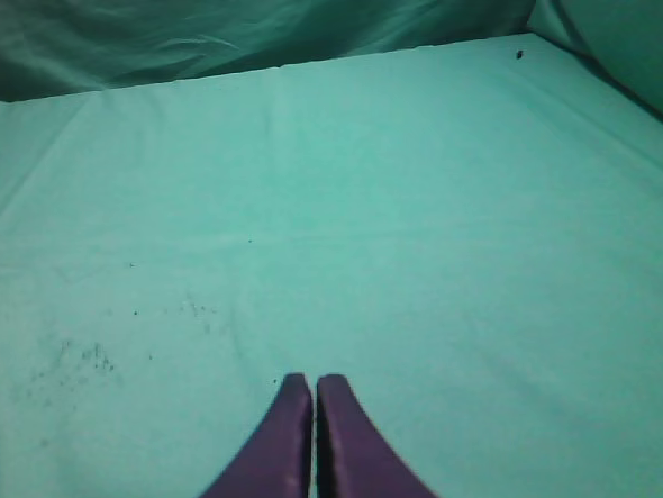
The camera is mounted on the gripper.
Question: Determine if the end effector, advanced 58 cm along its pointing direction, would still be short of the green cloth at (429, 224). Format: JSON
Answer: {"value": false}

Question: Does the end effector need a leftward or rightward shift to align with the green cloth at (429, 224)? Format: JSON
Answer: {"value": "right"}

